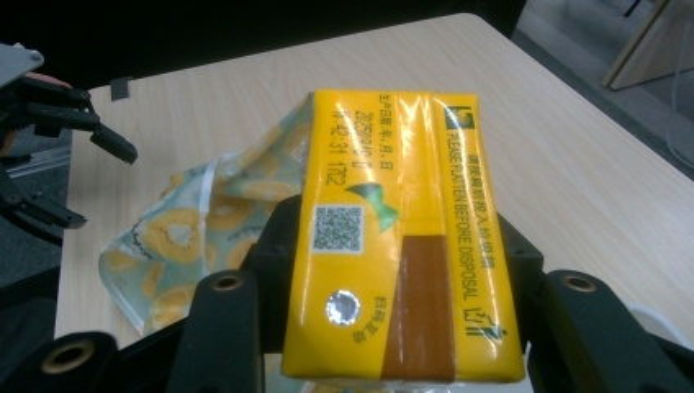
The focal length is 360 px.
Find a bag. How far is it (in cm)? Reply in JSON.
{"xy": [179, 246], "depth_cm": 24.7}
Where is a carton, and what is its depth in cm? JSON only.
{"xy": [401, 246], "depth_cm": 7.4}
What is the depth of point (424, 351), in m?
0.065
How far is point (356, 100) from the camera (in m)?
0.089
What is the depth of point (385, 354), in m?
0.065
